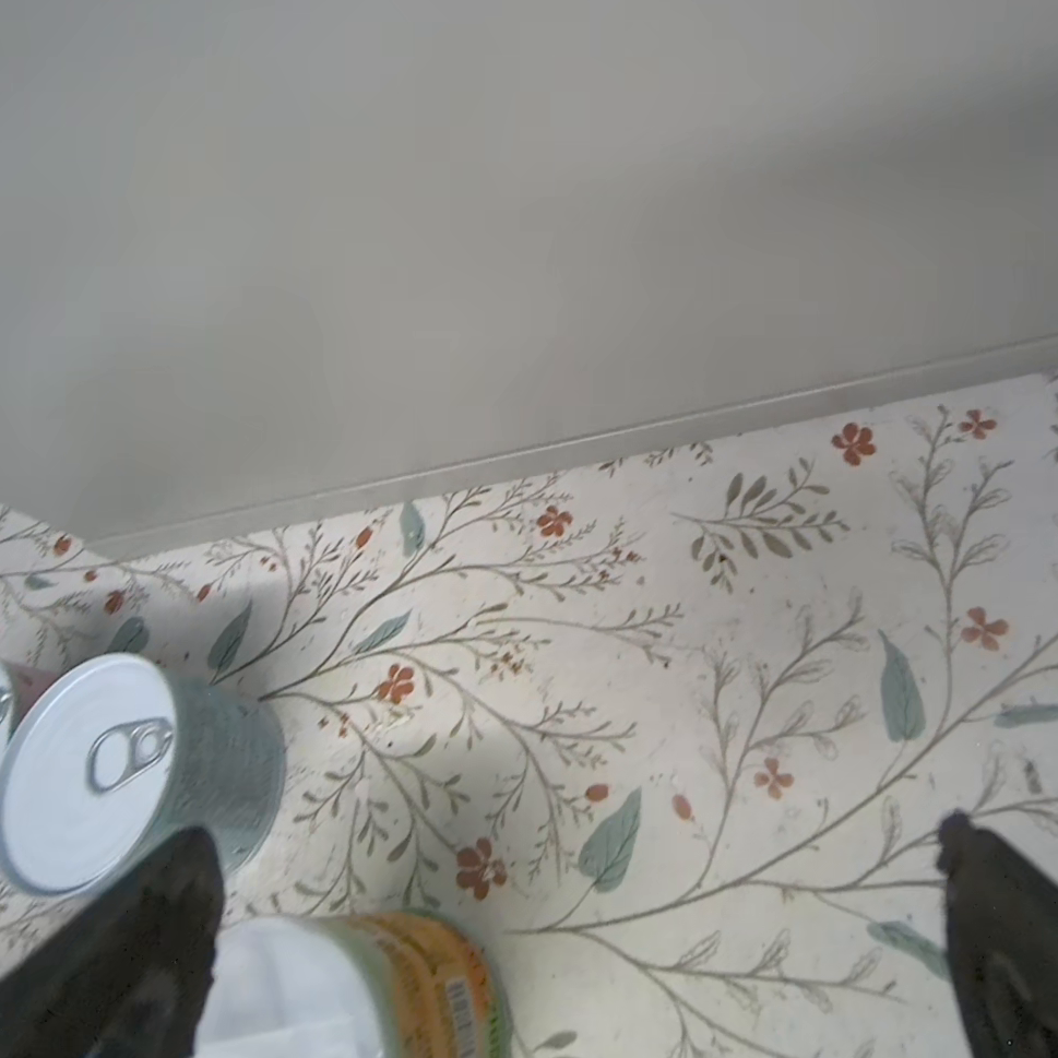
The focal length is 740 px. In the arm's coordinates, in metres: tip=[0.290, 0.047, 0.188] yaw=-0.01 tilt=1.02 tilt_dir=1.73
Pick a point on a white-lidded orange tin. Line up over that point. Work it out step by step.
White-lidded orange tin: pixel (370, 1005)
Spot straight below the gripper: (718, 895)
Gap right in the picture ≈ -0.080 m
Gap up in the picture ≈ -0.023 m
Picture right, in the arm's axes = (cos(yaw), sin(yaw)) = (cos(-0.01), sin(-0.01)) = (1.000, -0.010)
Picture up, in the arm's axes = (-sin(yaw), cos(yaw)) = (0.010, 1.000)
Move = gap right × picture right + gap up × picture up = -0.080 × (1.000, -0.010) + (-0.023) × (0.010, 1.000) = (-0.080, -0.022) m
Goal = tip + move = (0.290, 0.047) + (-0.080, -0.022) = (0.210, 0.025) m
Length of the move = √((-0.080)² + (-0.022)²) = 0.083 m
Lined up before the move (within 0.02 m)? 0.083 ≥ 0.02, so no
